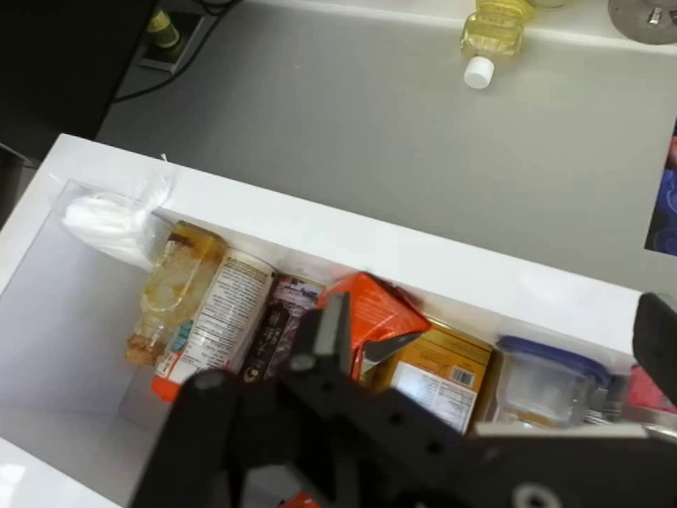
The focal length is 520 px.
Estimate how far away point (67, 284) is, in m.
0.492
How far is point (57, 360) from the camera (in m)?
0.502
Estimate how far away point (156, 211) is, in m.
0.434
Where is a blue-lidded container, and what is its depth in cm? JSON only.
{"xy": [550, 378], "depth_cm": 36.0}
